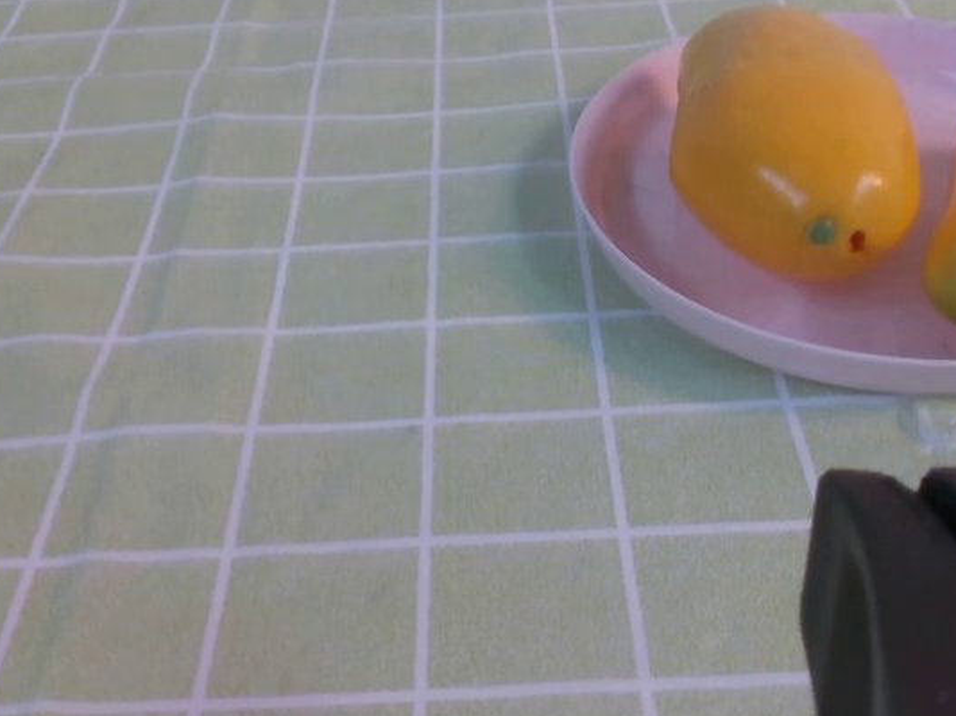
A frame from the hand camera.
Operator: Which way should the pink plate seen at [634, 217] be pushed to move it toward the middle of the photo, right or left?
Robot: left
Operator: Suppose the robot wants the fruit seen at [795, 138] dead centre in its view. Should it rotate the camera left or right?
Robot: right
